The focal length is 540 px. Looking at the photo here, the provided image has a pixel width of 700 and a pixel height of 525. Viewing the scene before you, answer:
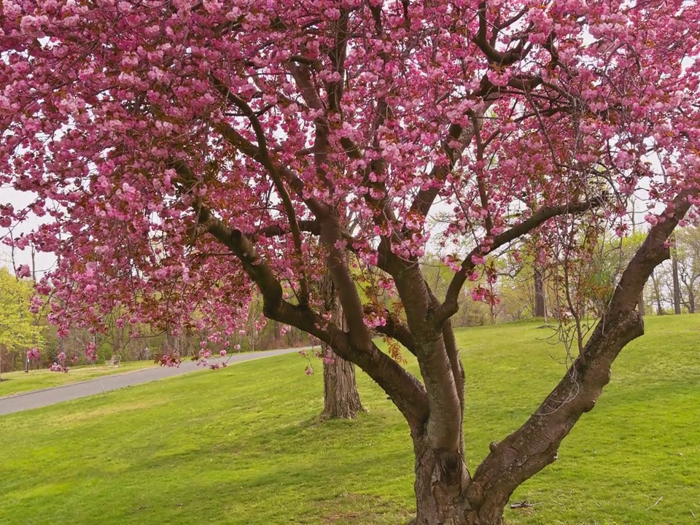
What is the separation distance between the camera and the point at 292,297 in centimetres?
671

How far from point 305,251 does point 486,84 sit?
8.06 feet

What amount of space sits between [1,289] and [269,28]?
33749 mm

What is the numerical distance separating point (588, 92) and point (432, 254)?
26.6 ft

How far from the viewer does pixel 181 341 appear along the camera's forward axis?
6484 millimetres

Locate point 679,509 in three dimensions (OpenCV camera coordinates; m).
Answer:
(4.08, 3.06, 6.81)

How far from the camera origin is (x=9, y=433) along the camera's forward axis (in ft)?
50.6

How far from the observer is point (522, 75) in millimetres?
4680

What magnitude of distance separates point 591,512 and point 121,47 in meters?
7.18

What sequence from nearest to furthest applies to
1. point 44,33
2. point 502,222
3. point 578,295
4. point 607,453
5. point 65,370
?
point 44,33
point 578,295
point 502,222
point 65,370
point 607,453

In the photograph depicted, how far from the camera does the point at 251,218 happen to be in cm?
552

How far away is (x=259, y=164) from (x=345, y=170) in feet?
4.64

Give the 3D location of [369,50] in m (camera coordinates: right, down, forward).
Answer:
(0.15, -1.70, 4.35)

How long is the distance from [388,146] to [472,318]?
1417 inches

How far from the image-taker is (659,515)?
6.69 m

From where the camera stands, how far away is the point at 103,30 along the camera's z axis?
3.12 metres

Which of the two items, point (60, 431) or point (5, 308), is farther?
point (5, 308)

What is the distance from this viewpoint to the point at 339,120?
404 centimetres

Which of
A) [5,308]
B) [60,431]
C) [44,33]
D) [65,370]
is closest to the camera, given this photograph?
[44,33]

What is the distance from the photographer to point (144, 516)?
7.91m

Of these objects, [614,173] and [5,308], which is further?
[5,308]

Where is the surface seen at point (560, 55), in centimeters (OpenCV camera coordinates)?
(143, -141, 373)

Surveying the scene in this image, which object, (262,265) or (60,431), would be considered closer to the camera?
(262,265)
